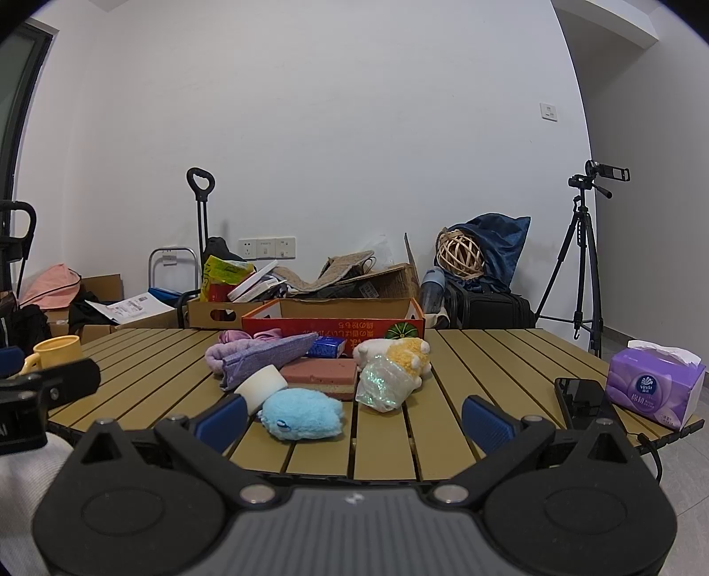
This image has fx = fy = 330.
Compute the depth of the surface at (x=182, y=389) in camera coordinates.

About 43.1 centimeters from the camera.

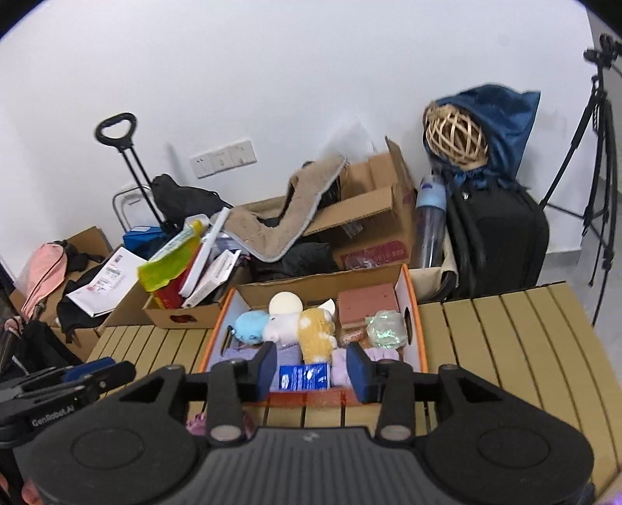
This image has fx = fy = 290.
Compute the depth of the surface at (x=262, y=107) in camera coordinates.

About 81.6 centimeters from the camera.

